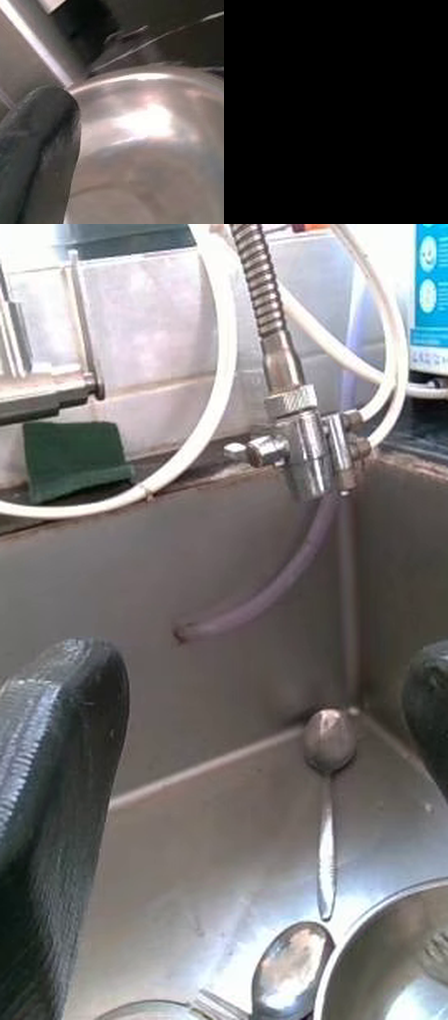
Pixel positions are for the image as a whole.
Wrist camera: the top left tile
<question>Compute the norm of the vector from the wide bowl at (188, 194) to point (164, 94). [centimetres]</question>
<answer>The direct distance between the wide bowl at (188, 194) and point (164, 94) works out to 4.7 cm.</answer>
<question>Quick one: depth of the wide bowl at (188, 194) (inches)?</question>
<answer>In this image, the depth of the wide bowl at (188, 194) is roughly 7.5 in.</answer>
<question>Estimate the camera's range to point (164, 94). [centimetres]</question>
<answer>The distance between the lens and point (164, 94) is 21.1 cm.</answer>
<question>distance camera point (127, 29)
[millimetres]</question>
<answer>From where the picture was taken, point (127, 29) is about 365 mm away.</answer>
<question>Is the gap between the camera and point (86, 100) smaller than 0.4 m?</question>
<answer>yes</answer>
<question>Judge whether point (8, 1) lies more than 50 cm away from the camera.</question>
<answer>no</answer>
